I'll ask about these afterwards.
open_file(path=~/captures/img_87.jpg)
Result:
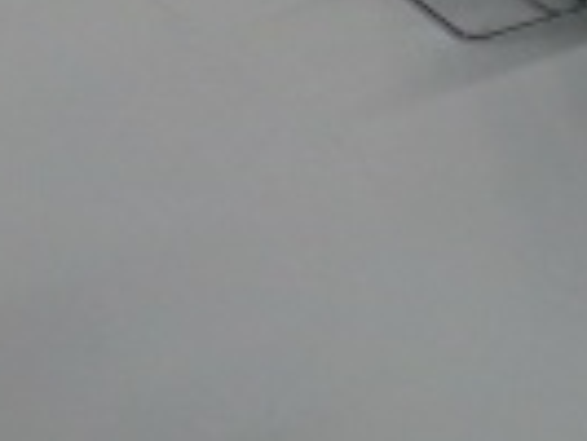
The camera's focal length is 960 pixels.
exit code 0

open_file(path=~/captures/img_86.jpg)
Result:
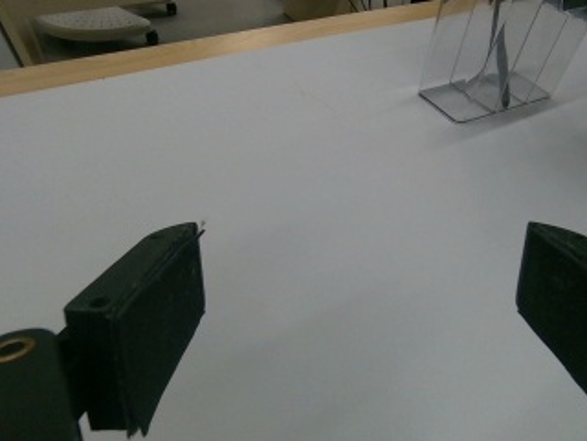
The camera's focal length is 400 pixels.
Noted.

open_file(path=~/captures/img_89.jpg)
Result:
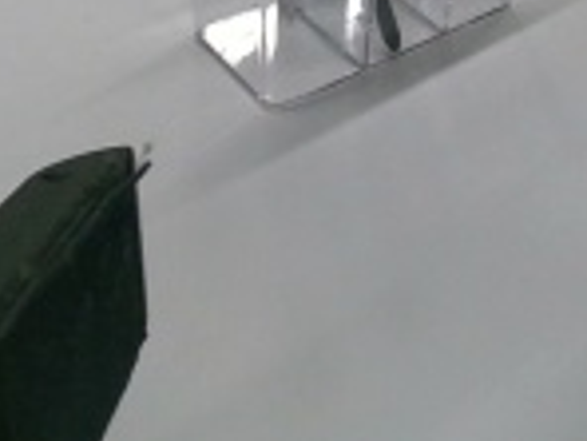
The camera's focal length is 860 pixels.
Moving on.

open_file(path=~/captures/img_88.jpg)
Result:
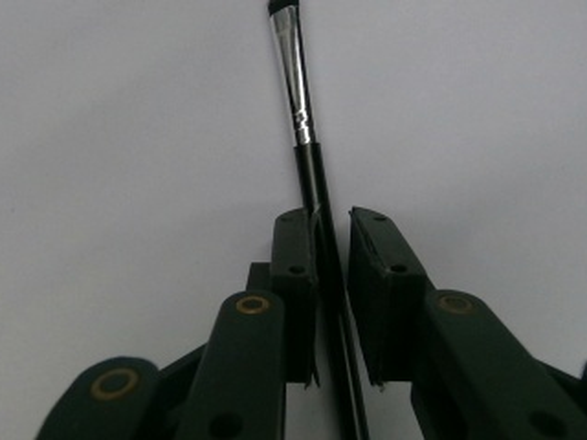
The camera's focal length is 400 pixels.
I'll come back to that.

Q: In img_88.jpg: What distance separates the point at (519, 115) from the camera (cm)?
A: About 11.4 centimetres.
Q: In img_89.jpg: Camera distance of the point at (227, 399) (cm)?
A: About 23.8 centimetres.
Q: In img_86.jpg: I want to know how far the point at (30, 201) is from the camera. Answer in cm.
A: About 26.1 centimetres.
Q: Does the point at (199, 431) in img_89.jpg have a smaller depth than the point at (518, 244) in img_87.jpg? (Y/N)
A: Y.
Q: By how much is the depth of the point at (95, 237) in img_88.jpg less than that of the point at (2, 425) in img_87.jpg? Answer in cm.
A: 9.8 centimetres.
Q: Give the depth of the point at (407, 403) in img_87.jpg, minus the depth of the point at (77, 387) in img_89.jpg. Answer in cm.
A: 15.0 centimetres.
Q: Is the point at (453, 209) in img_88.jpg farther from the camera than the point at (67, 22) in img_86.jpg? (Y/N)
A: N.
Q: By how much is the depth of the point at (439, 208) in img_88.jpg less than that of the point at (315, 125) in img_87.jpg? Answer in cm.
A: 19.8 centimetres.
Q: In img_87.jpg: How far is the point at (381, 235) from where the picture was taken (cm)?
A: About 27.7 centimetres.
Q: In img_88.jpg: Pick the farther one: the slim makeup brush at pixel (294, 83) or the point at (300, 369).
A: The slim makeup brush at pixel (294, 83).
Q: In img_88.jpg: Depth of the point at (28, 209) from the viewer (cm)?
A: About 11.3 centimetres.
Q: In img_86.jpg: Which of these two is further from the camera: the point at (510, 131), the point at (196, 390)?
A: The point at (510, 131).
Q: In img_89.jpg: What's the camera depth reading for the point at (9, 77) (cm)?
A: About 32.1 centimetres.
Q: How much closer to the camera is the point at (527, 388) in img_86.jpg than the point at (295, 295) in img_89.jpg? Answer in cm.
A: 8.0 centimetres.
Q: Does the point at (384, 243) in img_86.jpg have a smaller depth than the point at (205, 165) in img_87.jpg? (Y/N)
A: Y.
